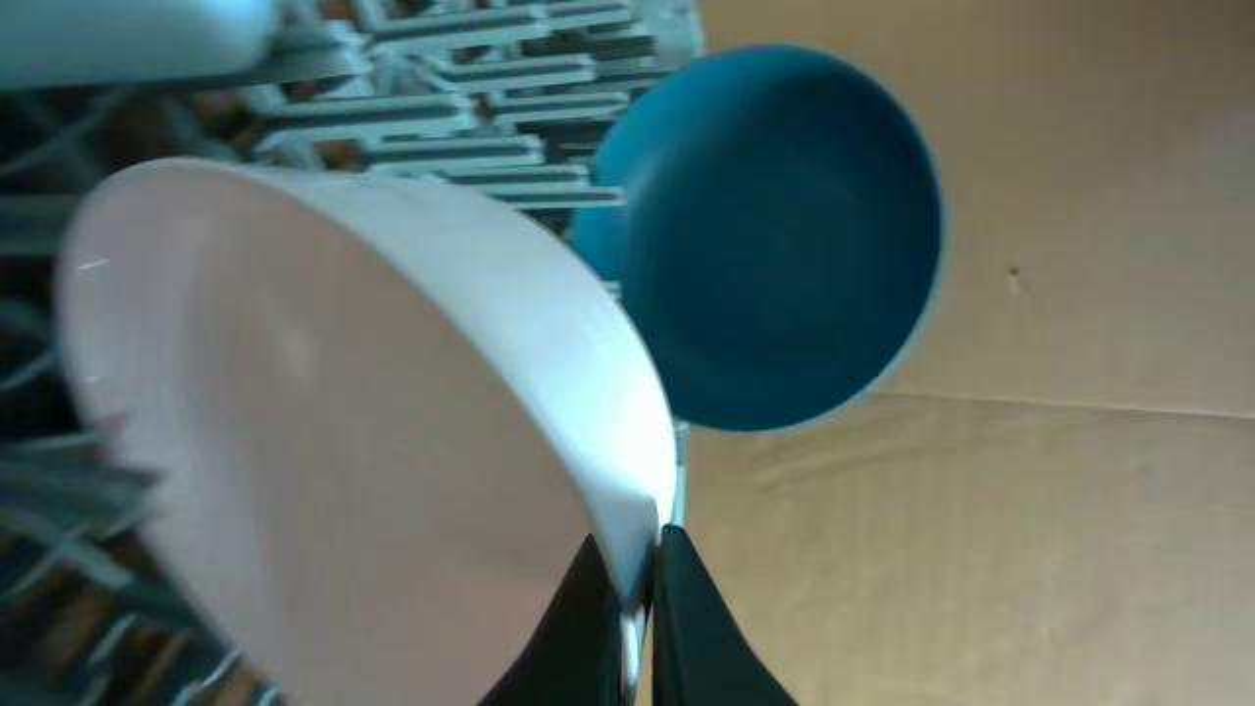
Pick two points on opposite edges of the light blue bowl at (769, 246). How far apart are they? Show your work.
True span ≈ 19.5 cm
Edges: (676, 72), (864, 387)
Apparent span = √((864 − 676)² + (387 − 72)²) = 367 px
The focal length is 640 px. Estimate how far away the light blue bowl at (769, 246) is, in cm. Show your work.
Distance from the camera = focal length × true span ÷ apparent span = 640 × 19.5 ÷ 367 = 34.0 cm
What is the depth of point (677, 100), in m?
0.355
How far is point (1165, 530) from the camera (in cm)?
53.3
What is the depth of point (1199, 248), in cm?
51.8
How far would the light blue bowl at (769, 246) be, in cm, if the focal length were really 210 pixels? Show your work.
Distance from the camera = focal length × true span ÷ apparent span = 210 × 19.5 ÷ 367 = 11.2 cm
